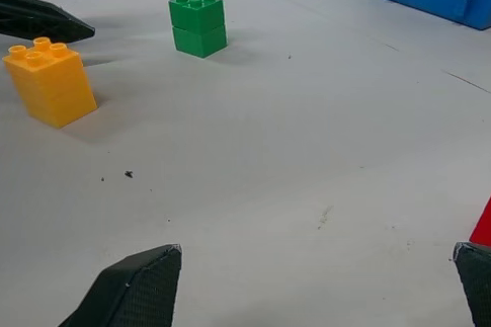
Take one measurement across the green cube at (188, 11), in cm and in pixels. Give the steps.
Physical size ≈ 4.0 cm
Edge pixels: (170, 11), (223, 11)
Size in the image = 223 − 170 = 53 px
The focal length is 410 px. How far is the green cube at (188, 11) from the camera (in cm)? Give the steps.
Distance from the camera = focal length × physical size / size in the image = 410 × 4.0 / 53 = 30.9 cm
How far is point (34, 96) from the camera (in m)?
0.231
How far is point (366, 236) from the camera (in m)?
0.181
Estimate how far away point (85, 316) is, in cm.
6.5
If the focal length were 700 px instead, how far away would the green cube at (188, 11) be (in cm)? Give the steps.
Distance from the camera = focal length × physical size / size in the image = 700 × 4.0 / 53 = 52.8 cm
